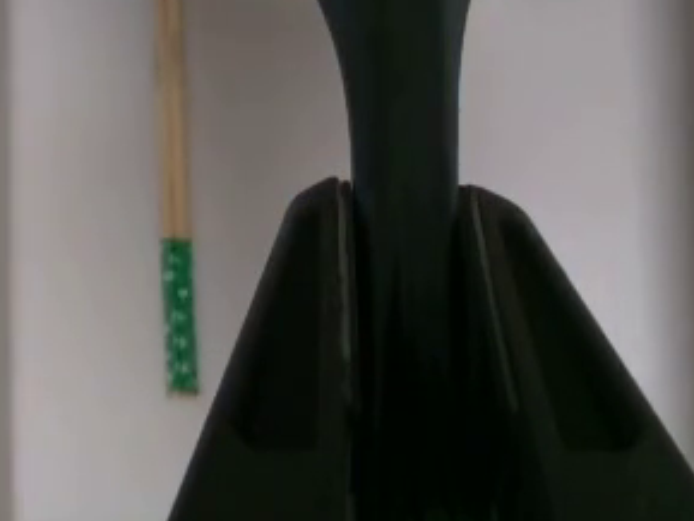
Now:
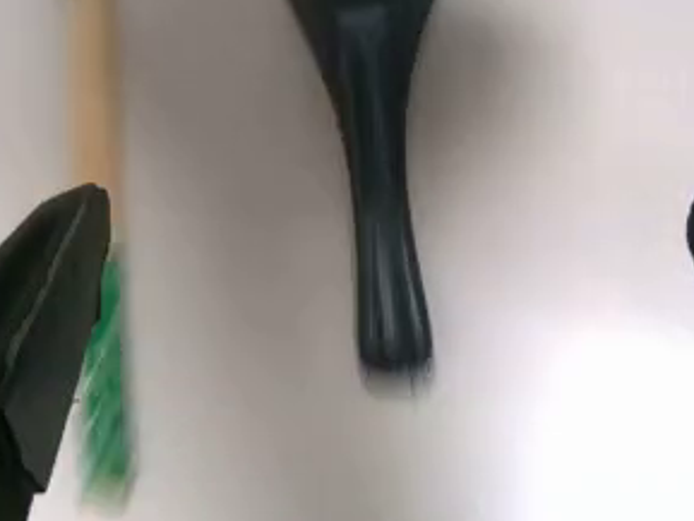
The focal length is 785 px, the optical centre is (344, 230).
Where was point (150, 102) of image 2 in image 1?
[214, 152]
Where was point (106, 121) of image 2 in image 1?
[187, 165]
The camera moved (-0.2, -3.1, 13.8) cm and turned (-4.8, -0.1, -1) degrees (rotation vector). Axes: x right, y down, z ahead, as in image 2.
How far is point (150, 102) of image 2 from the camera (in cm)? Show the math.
Same point in image 1: (214, 152)
Lens distortion: small
With the camera's turn undone = (214, 152) rotated by (4.8, 0.1, 1) degrees = (216, 83)
Disparity in x = 216 - 150 = 66 px
Pixels from centre = 216 - 344 = -128 px
Depth = (focal length * move right - pixels from centre * move ahead) / disparity = (785 * (-0.2) - (-128) * 13.8) / 66 = (-157 - (-1766.4)) / 66 = 1609.4 / 66 = 24.4 cm
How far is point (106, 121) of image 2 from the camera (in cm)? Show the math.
Same point in image 1: (187, 165)
Lens distortion: small
With the camera's turn undone = (187, 165) rotated by (4.8, 0.1, 1) degrees = (189, 95)
Disparity in x = 189 - 106 = 83 px
Pixels from centre = 189 - 344 = -155 px
Depth = (focal length * move right - pixels from centre * move ahead) / disparity = (785 * (-0.2) - (-155) * 13.8) / 83 = (-157 - (-2139)) / 83 = 1982 / 83 = 23.9 cm
